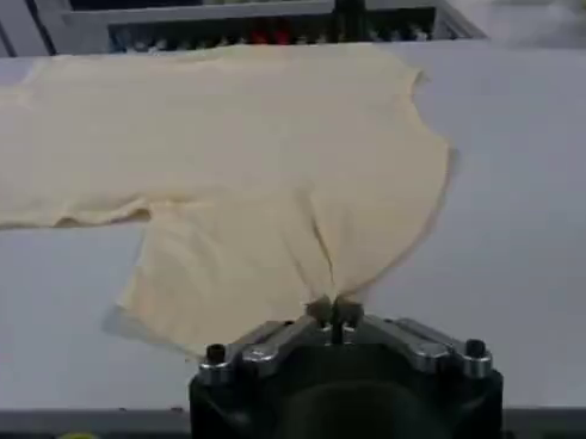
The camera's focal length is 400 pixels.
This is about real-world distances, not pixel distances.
spatial distance point [13, 370] to point [118, 243]: 10cm
point [13, 370] or point [136, 189] farther away: Point [136, 189]
depth of point [108, 171]: 38cm
range point [45, 247] to point [536, 45]: 70cm
depth at point [118, 243]: 30cm
